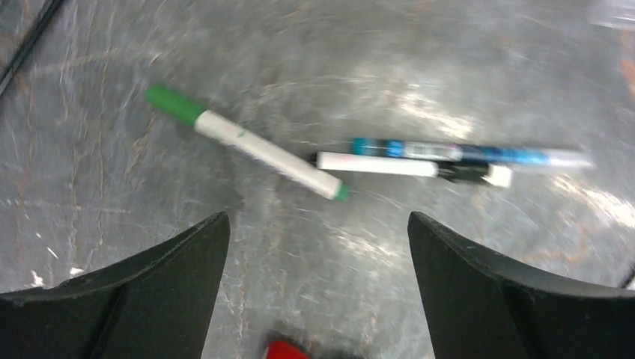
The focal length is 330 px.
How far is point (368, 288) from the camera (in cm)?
21.2
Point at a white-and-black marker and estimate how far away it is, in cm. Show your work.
Location: (475, 172)
Edge pixels: (312, 157), (511, 176)
Span in pixels = √((511 − 312)² + (176 − 157)²) = 200 px
Physical span ≈ 11.7 cm
Distance = focal length × physical span ÷ span in pixels = 330 × 11.7 ÷ 200 = 19.3 cm
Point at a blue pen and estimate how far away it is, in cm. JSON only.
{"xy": [430, 151], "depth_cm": 18.5}
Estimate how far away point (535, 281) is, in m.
0.073
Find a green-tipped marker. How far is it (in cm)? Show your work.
Location: (208, 123)
Edge pixels: (146, 90), (347, 198)
Span in pixels = √((347 − 146)² + (198 − 90)²) = 228 px
Physical span ≈ 12.5 cm
Distance = focal length × physical span ÷ span in pixels = 330 × 12.5 ÷ 228 = 18.1 cm
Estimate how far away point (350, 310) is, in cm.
21.5
